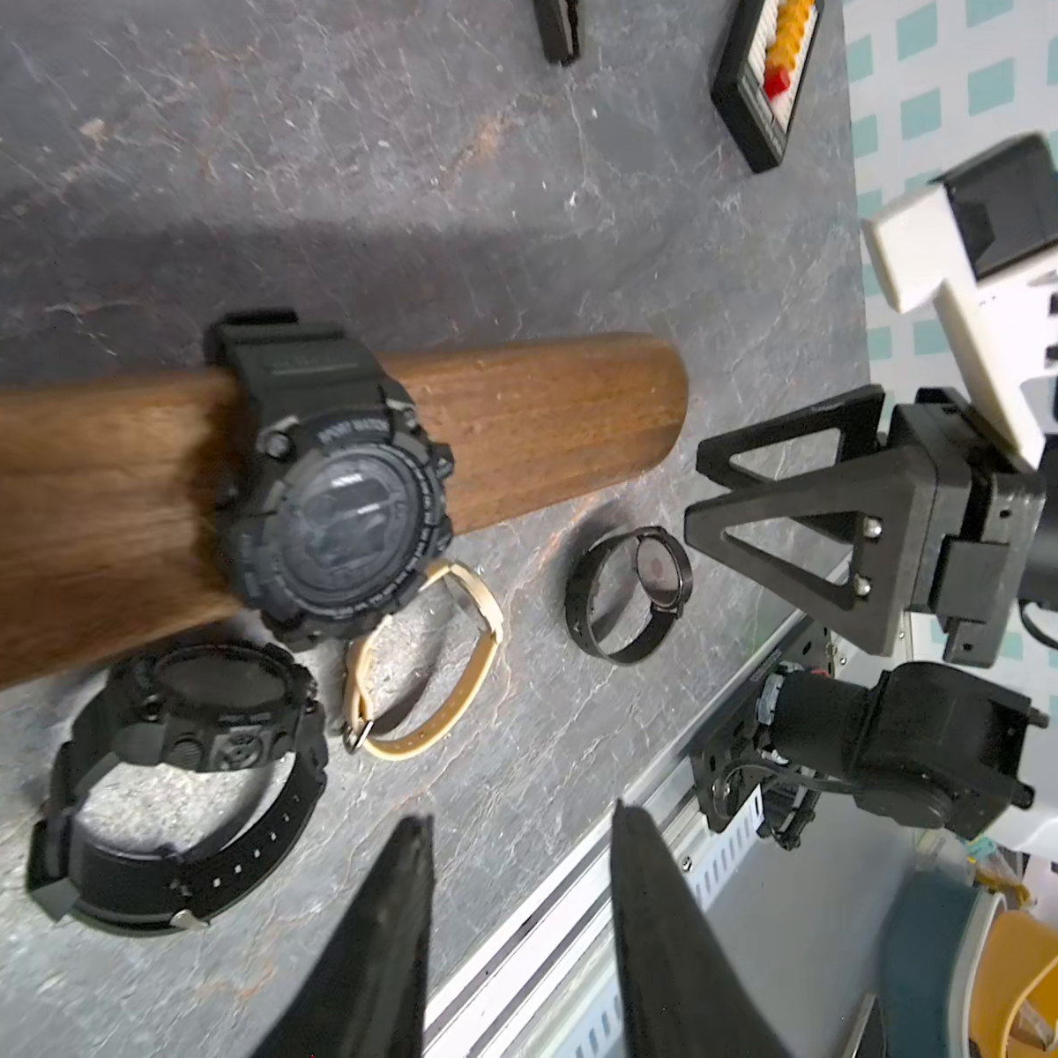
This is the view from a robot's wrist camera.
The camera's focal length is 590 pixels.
**teleop here, will the watch at pixel (x=332, y=509) fit between the pads at 9.4 cm open? Answer yes or no.**
Yes

**How long is the watch at pixel (x=332, y=509) please? No need to be exact.**
7 cm

**For this image, determine the depth of the watch at pixel (x=332, y=509). No need to be exact.**
12 cm

